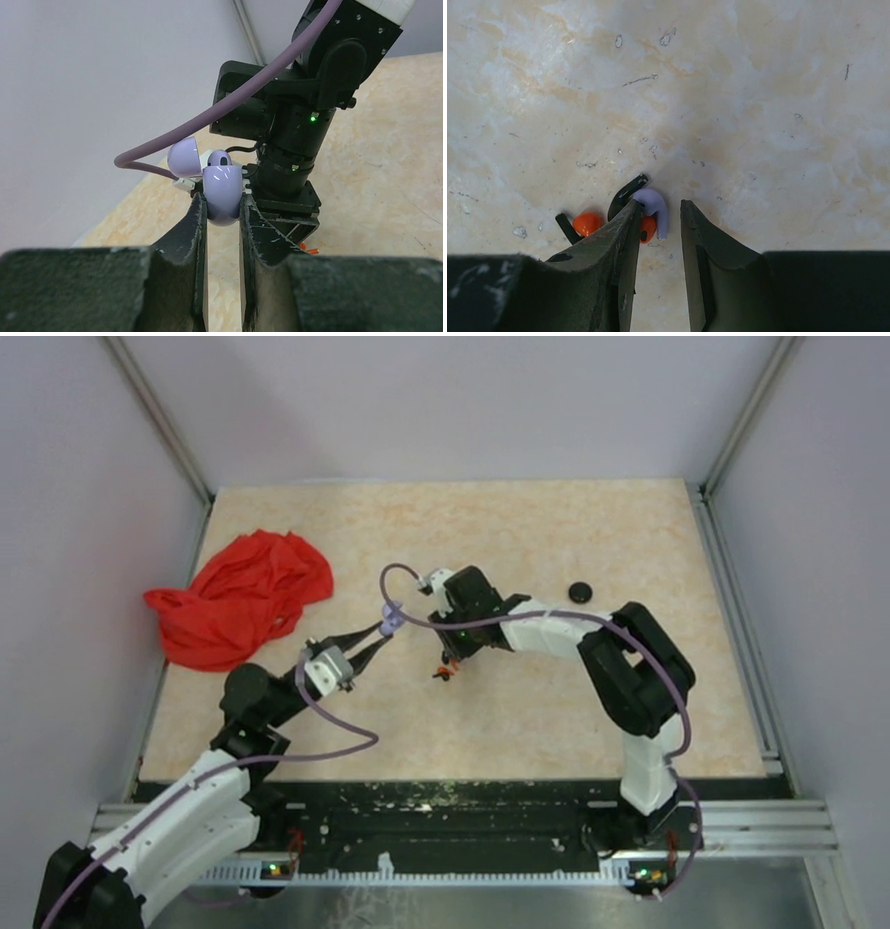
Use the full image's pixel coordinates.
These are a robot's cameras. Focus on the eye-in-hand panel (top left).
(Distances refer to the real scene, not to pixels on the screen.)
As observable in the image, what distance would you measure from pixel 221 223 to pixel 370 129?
45.0cm

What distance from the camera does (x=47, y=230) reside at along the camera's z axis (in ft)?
1.89

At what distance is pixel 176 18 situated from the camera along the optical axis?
70.9 centimetres

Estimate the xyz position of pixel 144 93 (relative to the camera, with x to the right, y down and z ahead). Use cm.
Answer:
(-20.4, -18.4, 68.2)

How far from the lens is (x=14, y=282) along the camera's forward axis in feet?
0.11

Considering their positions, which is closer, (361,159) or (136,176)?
(361,159)

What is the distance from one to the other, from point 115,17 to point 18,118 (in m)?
0.30

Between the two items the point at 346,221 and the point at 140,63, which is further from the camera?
the point at 140,63

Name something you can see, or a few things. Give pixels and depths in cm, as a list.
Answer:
- lavender charging case [222, 190]: 13.1 cm
- pale earbud [220, 158]: 13.7 cm

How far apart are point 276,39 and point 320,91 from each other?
28.82 inches

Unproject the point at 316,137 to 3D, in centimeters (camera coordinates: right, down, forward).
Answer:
(8.9, -2.8, 26.2)

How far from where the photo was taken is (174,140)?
151mm

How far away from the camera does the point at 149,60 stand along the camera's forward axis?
0.68 meters

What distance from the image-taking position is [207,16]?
2.556 ft

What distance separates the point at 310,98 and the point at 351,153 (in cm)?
28.0

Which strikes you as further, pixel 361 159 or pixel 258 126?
pixel 361 159

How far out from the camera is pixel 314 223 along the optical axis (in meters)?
0.31

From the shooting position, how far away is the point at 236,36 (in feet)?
2.86
